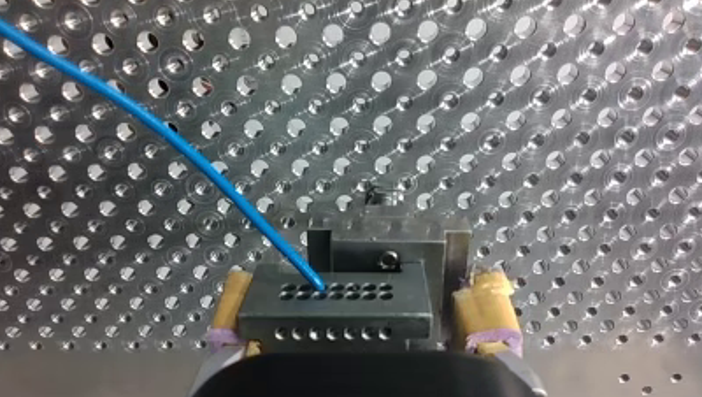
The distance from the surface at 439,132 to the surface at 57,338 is 25.1 cm.
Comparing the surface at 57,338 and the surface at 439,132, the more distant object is the surface at 57,338.
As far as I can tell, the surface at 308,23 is 23.0 cm from the camera.
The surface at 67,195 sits 26.9 cm from the camera.
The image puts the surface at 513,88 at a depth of 23.6 cm.
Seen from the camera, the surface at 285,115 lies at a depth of 24.8 cm.
